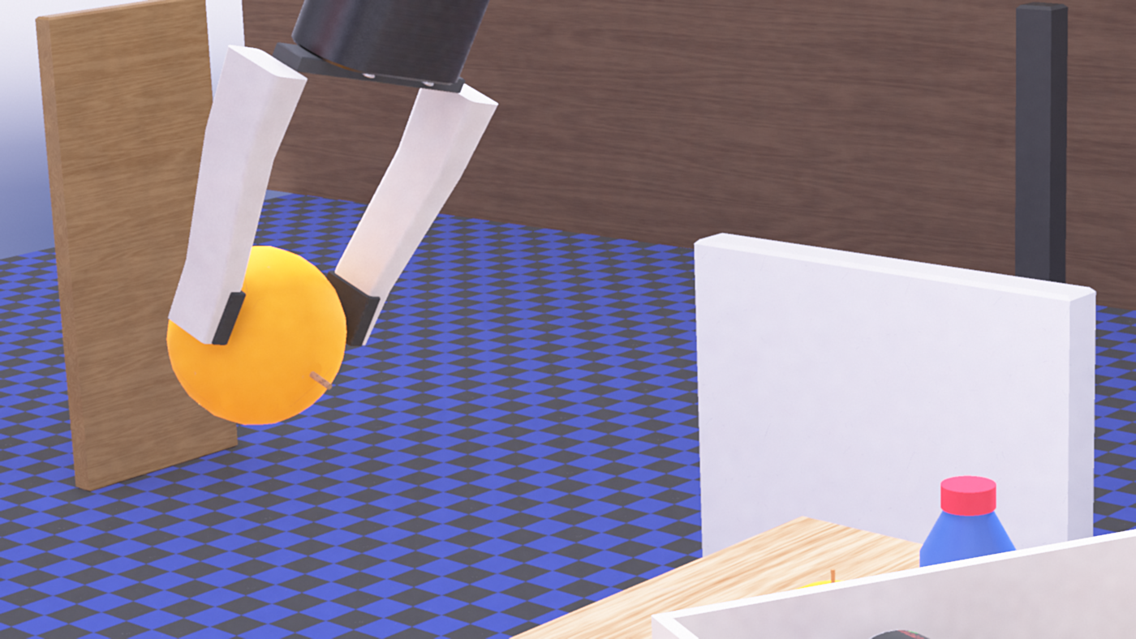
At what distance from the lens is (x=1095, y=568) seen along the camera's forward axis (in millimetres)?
1333

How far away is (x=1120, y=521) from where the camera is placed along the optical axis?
3909 mm

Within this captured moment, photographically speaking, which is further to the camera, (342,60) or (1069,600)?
(1069,600)

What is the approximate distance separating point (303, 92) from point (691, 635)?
17.849ft

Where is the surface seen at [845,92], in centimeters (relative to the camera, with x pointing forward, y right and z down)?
(549.4, 58.7, -48.2)

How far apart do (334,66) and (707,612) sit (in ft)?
1.37

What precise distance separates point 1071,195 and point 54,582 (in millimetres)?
2321

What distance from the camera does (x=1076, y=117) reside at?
16.893 feet

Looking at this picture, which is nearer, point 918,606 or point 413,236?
point 413,236

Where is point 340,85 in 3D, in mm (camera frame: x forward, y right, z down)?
(6474, -568, -584)

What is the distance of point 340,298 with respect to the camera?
1022mm

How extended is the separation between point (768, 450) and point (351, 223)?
373.1cm

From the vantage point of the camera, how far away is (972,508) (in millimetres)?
1392

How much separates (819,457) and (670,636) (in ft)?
4.50

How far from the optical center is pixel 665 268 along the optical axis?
18.605 ft

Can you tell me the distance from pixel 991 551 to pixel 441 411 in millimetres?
3276

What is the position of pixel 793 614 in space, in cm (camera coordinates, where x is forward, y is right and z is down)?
(127.2, 11.1, 14.5)

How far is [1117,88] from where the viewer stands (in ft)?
16.65

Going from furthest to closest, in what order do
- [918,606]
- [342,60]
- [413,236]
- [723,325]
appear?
1. [723,325]
2. [918,606]
3. [413,236]
4. [342,60]

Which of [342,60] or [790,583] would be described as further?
[790,583]

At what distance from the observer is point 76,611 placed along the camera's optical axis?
369.9 cm

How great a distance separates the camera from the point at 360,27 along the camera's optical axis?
3.051 feet

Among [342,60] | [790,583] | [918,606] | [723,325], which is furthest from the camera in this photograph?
[723,325]
